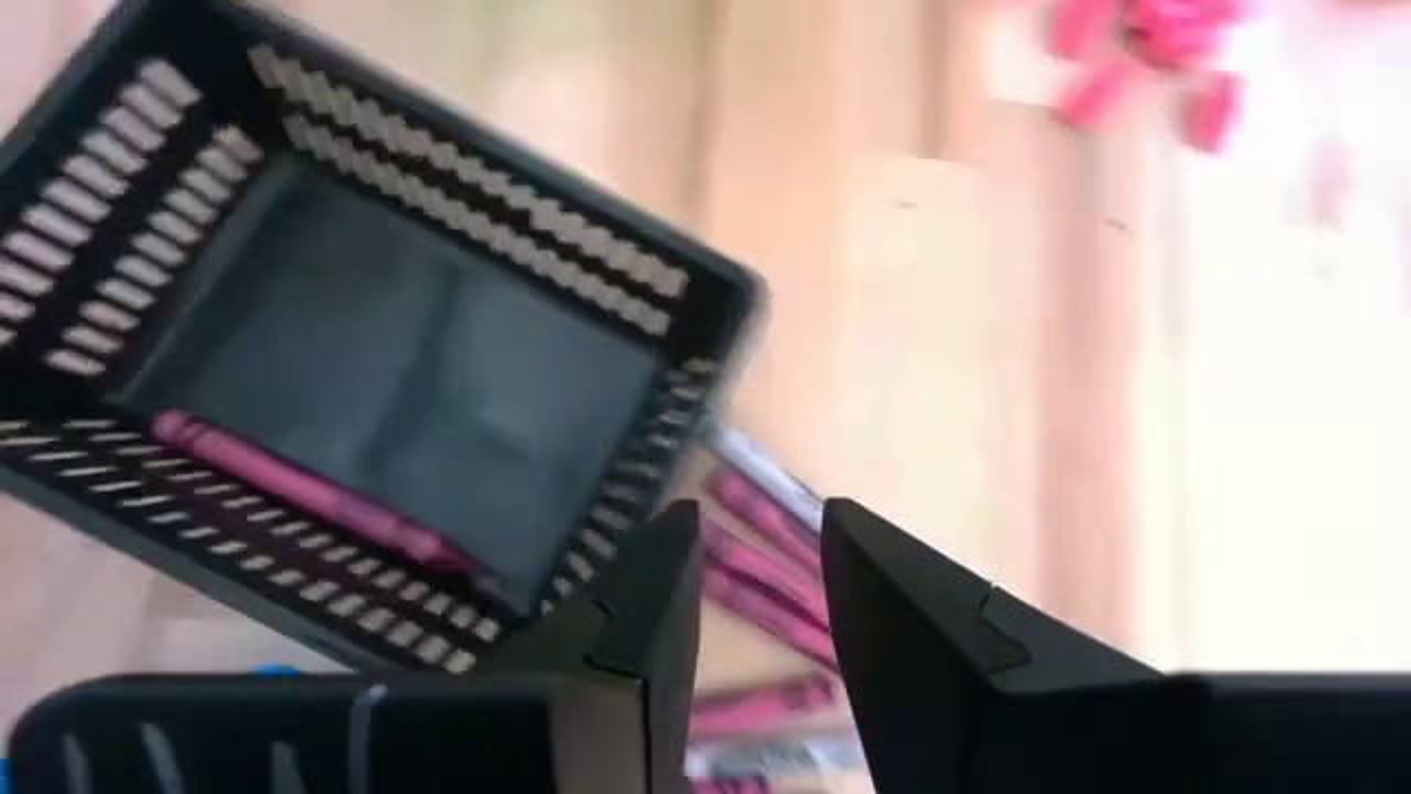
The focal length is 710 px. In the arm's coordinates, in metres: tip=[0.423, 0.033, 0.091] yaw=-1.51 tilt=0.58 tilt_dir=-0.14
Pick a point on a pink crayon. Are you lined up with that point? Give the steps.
Pink crayon: at (728, 592)
Where the gripper would land: (699, 537)
Error right in the picture ≈ 0.008 m
Error up in the picture ≈ -0.016 m
Picture right, in the arm's axes = (cos(yaw), sin(yaw)) = (cos(-1.51), sin(-1.51)) = (0.061, -0.998)
Picture up, in the arm's axes = (-sin(yaw), cos(yaw)) = (0.998, 0.061)
Move = error right × picture right + error up × picture up = 0.008 × (0.061, -0.998) + (-0.016) × (0.998, 0.061) = (-0.015, -0.009) m
New position = tip + move = (0.423, 0.033) + (-0.015, -0.009) = (0.408, 0.024) m
Length of the move = √((-0.015)² + (-0.009)²) = 0.017 m
Lined up (within 0.02 m)? 0.017 < 0.02, so yes
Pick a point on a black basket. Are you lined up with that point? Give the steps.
Black basket: at (267, 221)
Where the gripper would land: (699, 537)
Error right in the picture ≈ -0.124 m
Error up in the picture ≈ 0.087 m
Picture right, in the arm's axes = (cos(yaw), sin(yaw)) = (cos(-1.51), sin(-1.51)) = (0.061, -0.998)
Picture up, in the arm's axes = (-sin(yaw), cos(yaw)) = (0.998, 0.061)
Move = error right × picture right + error up × picture up = -0.124 × (0.061, -0.998) + 0.087 × (0.998, 0.061) = (0.079, 0.129) m
New position = tip + move = (0.423, 0.033) + (0.079, 0.129) = (0.502, 0.162) m
Length of the move = √(0.079² + 0.129²) = 0.151 m
Lined up (within 0.02 m)? 0.151 ≥ 0.02, so no
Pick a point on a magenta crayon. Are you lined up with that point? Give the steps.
Magenta crayon: at (179, 428)
Where the gripper would land: (699, 537)
Error right in the picture ≈ -0.138 m
Error up in the picture ≈ 0.026 m
Picture right, in the arm's axes = (cos(yaw), sin(yaw)) = (cos(-1.51), sin(-1.51)) = (0.061, -0.998)
Picture up, in the arm's axes = (-sin(yaw), cos(yaw)) = (0.998, 0.061)
Move = error right × picture right + error up × picture up = -0.138 × (0.061, -0.998) + 0.026 × (0.998, 0.061) = (0.018, 0.139) m
New position = tip + move = (0.423, 0.033) + (0.018, 0.139) = (0.441, 0.172) m
Length of the move = √(0.018² + 0.139²) = 0.140 m
Lined up (within 0.02 m)? 0.140 ≥ 0.02, so no
